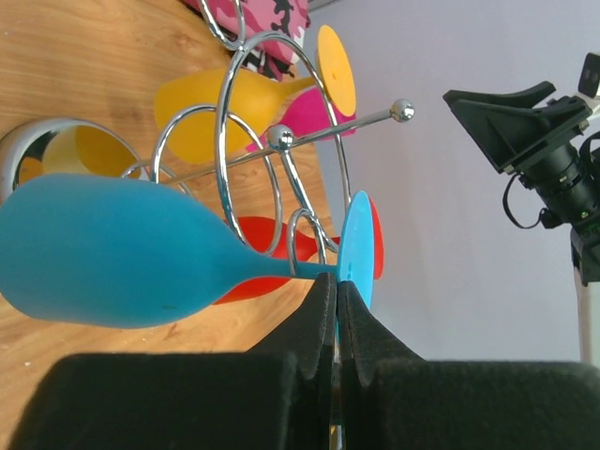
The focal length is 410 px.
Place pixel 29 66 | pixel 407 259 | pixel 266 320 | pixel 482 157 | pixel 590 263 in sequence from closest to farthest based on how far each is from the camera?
pixel 29 66, pixel 590 263, pixel 266 320, pixel 482 157, pixel 407 259

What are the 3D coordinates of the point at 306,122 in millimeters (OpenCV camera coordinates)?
(10, -149, 593)

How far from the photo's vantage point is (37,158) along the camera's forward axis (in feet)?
1.114

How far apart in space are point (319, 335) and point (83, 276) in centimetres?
9.2

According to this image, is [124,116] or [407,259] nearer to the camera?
[124,116]

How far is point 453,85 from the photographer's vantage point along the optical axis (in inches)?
31.76

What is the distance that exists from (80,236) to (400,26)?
85.7 centimetres

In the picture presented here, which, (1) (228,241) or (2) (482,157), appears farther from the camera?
(2) (482,157)

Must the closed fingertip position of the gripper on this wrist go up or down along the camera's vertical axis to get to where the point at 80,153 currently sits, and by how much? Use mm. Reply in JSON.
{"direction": "up", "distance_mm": 83}

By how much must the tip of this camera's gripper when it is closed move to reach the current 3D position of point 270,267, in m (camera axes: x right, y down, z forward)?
(-0.024, -0.004, 0.006)

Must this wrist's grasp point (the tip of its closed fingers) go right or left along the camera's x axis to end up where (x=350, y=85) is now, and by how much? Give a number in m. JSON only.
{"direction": "right", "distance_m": 0.033}

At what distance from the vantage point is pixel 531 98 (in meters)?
0.418

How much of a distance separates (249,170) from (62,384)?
62.2 centimetres

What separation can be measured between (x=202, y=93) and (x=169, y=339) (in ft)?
0.846

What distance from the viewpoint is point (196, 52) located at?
57.4 cm

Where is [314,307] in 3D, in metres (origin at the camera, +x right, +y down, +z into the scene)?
(0.004, 0.021, 0.104)

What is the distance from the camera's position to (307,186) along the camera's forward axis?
813 mm

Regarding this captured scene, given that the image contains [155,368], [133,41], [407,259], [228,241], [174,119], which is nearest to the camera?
[155,368]

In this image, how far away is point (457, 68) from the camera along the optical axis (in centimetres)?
79.7

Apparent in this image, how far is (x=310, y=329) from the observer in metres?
0.089

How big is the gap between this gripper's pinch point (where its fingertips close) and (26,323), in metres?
0.292

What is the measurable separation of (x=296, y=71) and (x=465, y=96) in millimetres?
523

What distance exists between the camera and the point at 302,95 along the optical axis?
1.930 feet

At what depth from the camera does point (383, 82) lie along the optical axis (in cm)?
86.7

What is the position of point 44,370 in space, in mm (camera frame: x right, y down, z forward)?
(-199, 114, 333)

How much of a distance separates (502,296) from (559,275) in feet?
0.393

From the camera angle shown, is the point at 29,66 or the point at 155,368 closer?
the point at 155,368
